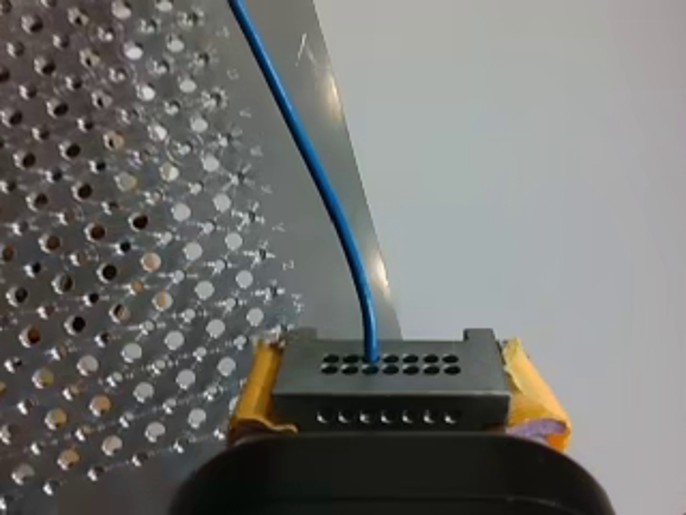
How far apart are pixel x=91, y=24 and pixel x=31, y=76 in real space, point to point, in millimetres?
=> The distance is about 37 millimetres.
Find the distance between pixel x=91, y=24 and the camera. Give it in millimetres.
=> Looks like 315 millimetres.
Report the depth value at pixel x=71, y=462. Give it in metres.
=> Close to 0.310 metres.
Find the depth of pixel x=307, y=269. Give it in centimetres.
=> Looks like 33.2 centimetres.
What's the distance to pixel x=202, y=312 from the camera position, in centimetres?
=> 32.1 centimetres from the camera.
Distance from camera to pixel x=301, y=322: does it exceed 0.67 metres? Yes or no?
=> No.
